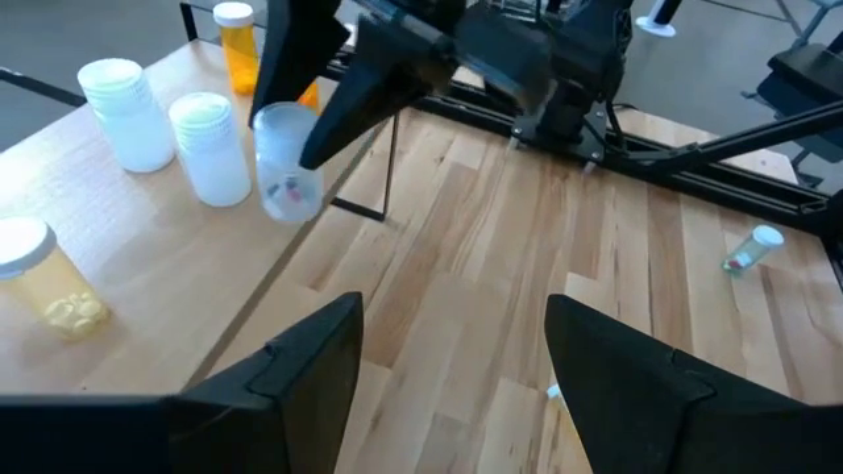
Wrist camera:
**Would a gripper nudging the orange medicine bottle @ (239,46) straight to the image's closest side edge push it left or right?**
left

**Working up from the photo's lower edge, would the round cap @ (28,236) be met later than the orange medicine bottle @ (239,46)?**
no

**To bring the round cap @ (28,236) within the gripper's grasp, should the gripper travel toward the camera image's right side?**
no

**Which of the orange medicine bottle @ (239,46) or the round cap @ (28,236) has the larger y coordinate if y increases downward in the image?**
the round cap

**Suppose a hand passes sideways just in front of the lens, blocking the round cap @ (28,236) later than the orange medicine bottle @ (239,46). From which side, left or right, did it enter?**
right

